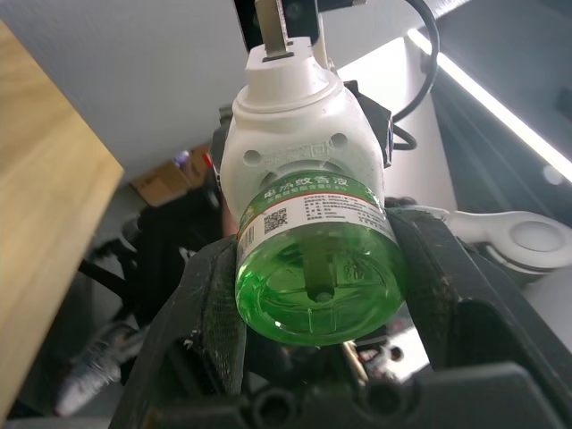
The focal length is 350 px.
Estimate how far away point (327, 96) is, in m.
0.10
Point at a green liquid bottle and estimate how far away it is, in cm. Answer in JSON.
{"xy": [320, 281], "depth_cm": 8.3}
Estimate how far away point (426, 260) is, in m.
0.07
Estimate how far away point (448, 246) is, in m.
0.08
